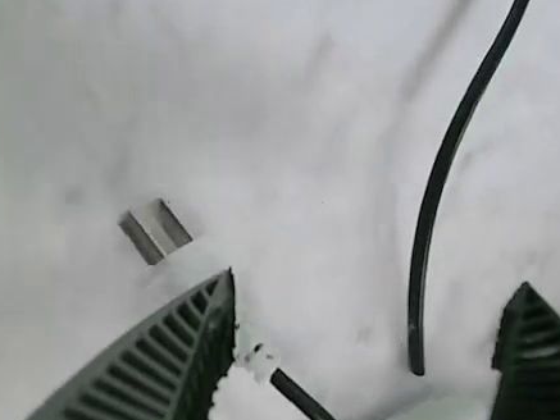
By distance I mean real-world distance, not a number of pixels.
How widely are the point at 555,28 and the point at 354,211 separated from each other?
0.321 feet

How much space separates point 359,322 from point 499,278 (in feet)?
0.168

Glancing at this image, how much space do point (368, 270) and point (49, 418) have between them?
11.0 cm

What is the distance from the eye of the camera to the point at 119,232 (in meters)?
0.155

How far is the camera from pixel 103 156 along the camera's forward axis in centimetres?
15.4

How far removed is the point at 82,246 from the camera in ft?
0.501

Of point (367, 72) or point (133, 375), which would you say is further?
point (367, 72)

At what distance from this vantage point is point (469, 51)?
0.188 meters

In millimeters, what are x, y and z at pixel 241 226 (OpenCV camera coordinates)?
(-11, 5, 165)

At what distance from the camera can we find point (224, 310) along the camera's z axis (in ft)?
0.376

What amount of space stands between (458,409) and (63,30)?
0.157 metres

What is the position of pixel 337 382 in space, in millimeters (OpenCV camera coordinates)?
(17, 51, 174)

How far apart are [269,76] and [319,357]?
0.276 feet

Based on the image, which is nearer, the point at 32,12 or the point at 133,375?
the point at 133,375

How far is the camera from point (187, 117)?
161 millimetres

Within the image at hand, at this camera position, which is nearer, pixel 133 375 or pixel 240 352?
pixel 133 375

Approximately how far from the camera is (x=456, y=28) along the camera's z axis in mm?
187

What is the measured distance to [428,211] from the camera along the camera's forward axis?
174mm

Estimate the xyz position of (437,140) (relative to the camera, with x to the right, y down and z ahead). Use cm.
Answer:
(5.0, -2.2, 18.5)

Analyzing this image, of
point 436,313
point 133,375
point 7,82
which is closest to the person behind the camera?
point 133,375

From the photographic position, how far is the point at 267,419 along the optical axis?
0.551ft

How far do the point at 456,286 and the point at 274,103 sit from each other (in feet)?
0.270

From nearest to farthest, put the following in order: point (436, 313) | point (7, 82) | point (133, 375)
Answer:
point (133, 375), point (7, 82), point (436, 313)
